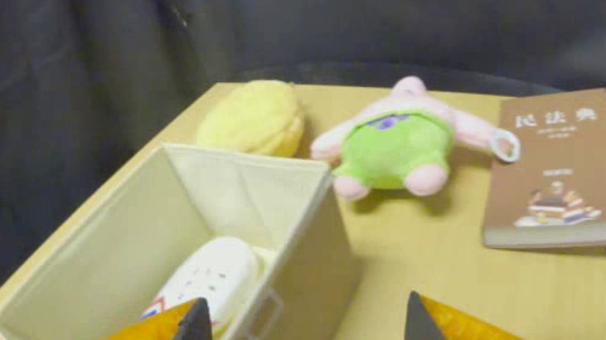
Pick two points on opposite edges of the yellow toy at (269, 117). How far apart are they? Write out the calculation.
True span ≈ 13.6 cm
Endpoints: (212, 110), (304, 122)
Apparent span = √((304 − 212)² + (122 − 110)²) = 93 px
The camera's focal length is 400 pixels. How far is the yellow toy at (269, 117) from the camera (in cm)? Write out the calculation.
Depth = focal length × true span ÷ apparent span = 400 × 13.6 ÷ 93 = 58.5 cm
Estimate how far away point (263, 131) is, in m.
0.525
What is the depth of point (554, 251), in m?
0.353
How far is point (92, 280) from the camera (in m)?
0.312
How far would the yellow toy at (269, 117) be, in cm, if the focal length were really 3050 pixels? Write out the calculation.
Depth = focal length × true span ÷ apparent span = 3050 × 13.6 ÷ 93 = 446.0 cm
